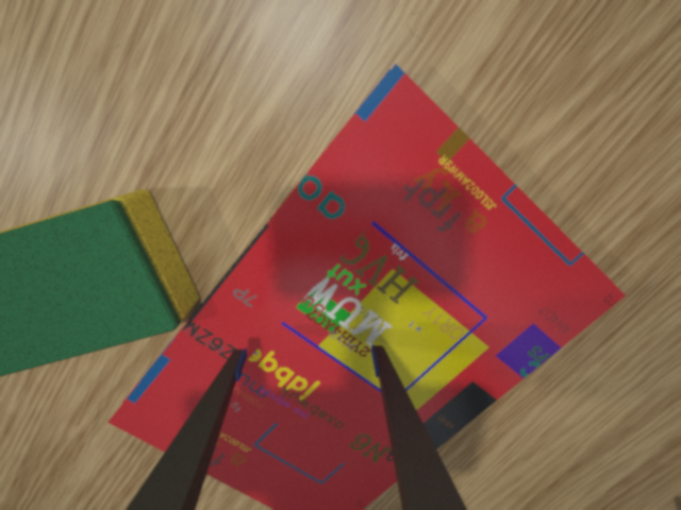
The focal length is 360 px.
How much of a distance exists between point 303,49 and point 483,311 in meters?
0.142

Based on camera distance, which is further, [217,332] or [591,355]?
[591,355]

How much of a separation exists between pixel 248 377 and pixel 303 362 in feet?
0.098

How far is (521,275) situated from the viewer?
0.543 ft

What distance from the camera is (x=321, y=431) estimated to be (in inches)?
7.71

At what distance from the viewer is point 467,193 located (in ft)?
0.497

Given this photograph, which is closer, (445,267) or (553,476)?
(445,267)

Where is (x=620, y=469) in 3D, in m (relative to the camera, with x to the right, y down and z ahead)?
(0.184, 0.140, 0.233)

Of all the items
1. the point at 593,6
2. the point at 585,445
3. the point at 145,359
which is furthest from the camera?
the point at 585,445

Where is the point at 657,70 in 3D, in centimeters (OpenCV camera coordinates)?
(13.4, -7.8, 15.1)

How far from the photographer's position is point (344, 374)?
183 mm

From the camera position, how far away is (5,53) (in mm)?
143

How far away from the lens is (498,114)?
0.155 metres

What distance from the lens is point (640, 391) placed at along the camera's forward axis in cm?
21.1

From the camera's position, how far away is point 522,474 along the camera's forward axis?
233mm

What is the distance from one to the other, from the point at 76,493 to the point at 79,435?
0.051m
